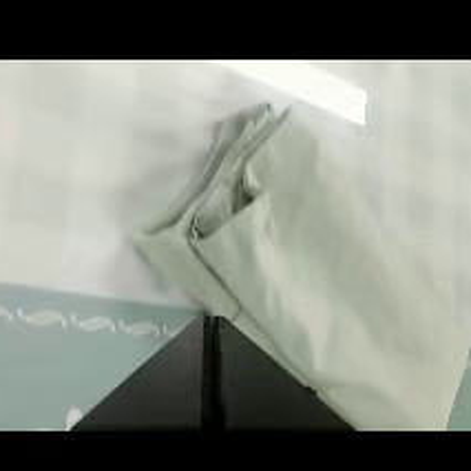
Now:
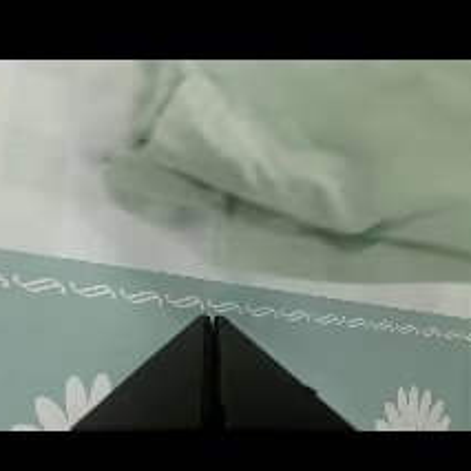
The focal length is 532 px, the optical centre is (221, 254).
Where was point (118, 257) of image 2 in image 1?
[118, 291]
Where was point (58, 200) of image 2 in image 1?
[61, 237]
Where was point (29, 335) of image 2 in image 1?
[33, 366]
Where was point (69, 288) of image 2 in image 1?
[70, 321]
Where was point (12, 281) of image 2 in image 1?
[16, 315]
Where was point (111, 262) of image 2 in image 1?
[111, 295]
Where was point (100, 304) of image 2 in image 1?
[100, 335]
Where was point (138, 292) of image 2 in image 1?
[137, 324]
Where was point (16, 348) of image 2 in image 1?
[20, 379]
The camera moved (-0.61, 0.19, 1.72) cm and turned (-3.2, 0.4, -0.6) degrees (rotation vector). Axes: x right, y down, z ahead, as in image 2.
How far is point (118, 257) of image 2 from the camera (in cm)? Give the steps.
Match in image 1: (118, 291)
Lens distortion: small
With the camera's turn undone = (118, 291) rotated by (3.2, -0.4, 0.6) degrees = (114, 260)
Disparity in x = 114 - 118 = -4 px, too small to triangulate
Depth by eye ~ 35.8 cm
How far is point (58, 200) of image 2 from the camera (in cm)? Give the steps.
Match in image 1: (61, 237)
Lens distortion: small
With the camera's turn undone = (61, 237) rotated by (3.2, -0.4, 0.6) degrees = (57, 205)
Disparity in y = 205 - 200 = 5 px, too small to triangulate
Depth by eye ~ 34.1 cm
